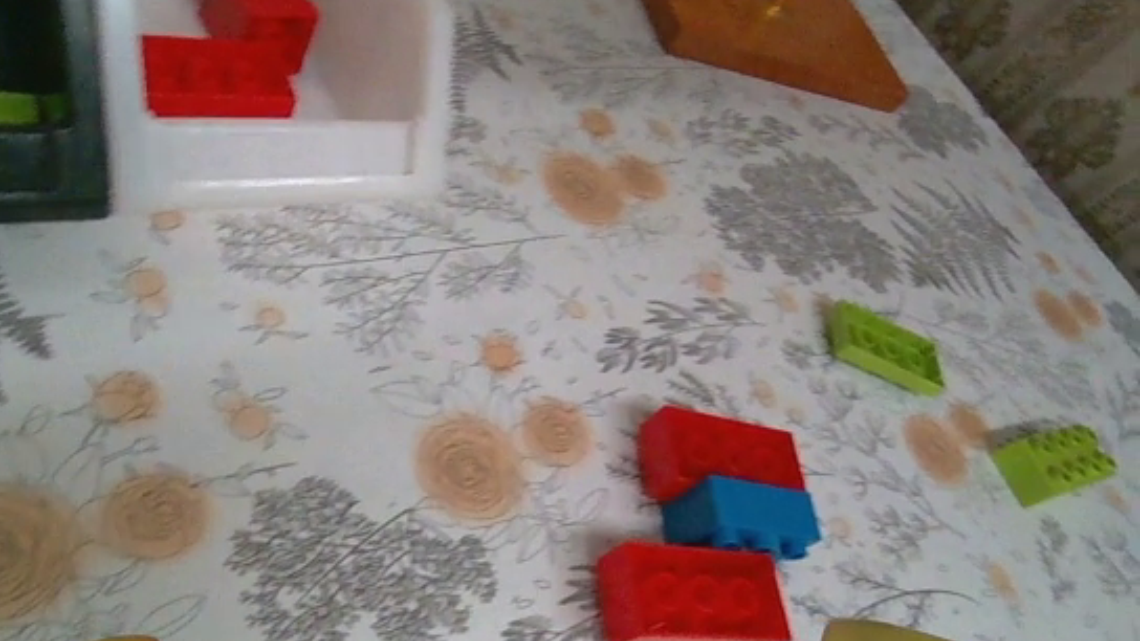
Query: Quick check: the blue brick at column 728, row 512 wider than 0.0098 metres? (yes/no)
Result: Yes
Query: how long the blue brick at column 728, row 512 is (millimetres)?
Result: 57 millimetres
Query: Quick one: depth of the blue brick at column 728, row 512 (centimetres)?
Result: 28.7 centimetres
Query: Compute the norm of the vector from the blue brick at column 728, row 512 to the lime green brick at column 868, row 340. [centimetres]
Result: 18.1 centimetres
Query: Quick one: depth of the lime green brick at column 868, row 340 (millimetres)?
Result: 414 millimetres
